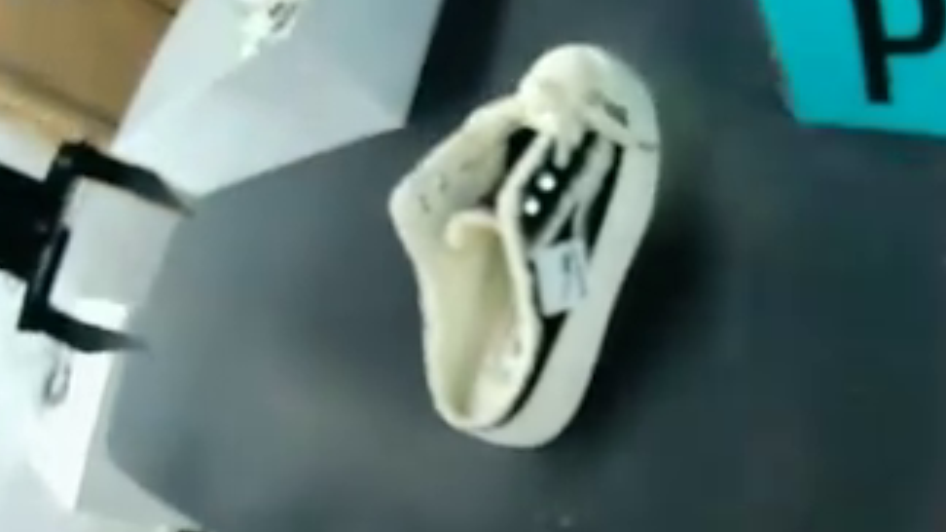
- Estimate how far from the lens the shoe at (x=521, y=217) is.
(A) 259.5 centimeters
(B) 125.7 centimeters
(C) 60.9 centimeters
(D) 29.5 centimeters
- D
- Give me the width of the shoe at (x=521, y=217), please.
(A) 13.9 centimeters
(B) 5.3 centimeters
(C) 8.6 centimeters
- A
